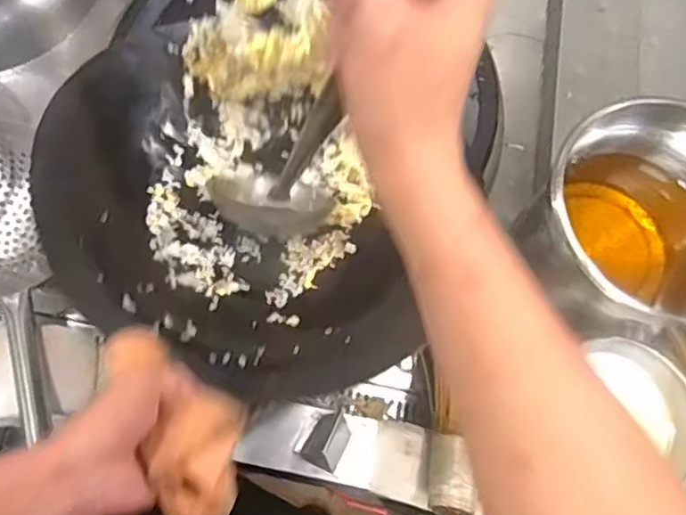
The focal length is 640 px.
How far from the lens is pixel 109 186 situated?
0.626 metres

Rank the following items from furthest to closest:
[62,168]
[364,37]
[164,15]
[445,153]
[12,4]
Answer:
[12,4] → [164,15] → [62,168] → [445,153] → [364,37]

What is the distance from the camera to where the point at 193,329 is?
1.946 feet

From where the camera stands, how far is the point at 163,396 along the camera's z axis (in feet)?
1.426

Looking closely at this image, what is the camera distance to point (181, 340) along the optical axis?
581 mm

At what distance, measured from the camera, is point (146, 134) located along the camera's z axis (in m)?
0.672

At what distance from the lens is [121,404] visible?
395 millimetres

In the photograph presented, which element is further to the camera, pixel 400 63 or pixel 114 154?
pixel 114 154

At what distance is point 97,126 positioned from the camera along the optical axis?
623 millimetres

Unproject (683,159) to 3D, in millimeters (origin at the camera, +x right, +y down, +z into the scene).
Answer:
(336, -99, 692)

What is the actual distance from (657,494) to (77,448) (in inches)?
11.58

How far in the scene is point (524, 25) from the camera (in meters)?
0.991

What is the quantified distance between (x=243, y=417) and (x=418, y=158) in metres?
0.234

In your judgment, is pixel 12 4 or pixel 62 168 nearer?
pixel 62 168

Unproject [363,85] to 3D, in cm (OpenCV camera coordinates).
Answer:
(0.6, -7.1, 26.4)

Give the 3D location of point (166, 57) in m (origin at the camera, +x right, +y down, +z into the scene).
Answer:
(-0.199, -0.221, 0.681)

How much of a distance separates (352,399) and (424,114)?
1.939ft

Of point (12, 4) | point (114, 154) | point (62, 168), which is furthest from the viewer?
point (12, 4)

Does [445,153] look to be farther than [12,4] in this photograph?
No

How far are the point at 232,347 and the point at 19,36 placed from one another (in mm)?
621

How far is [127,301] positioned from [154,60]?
27.5 centimetres

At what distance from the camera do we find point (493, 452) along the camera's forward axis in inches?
11.59

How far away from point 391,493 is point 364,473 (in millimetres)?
38
